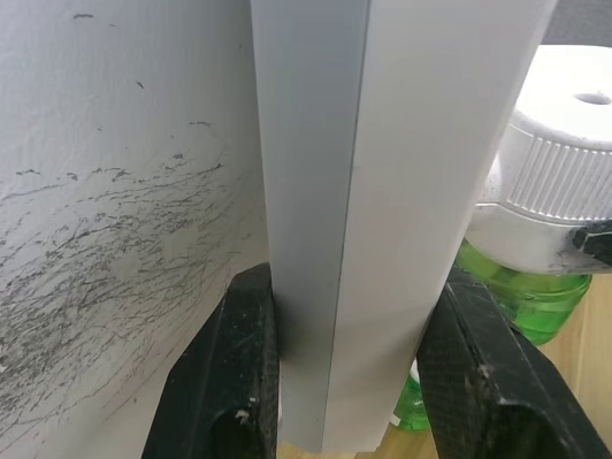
depth offset the spot at (x=228, y=260) relative to the spot at (x=44, y=318): 5.2 cm
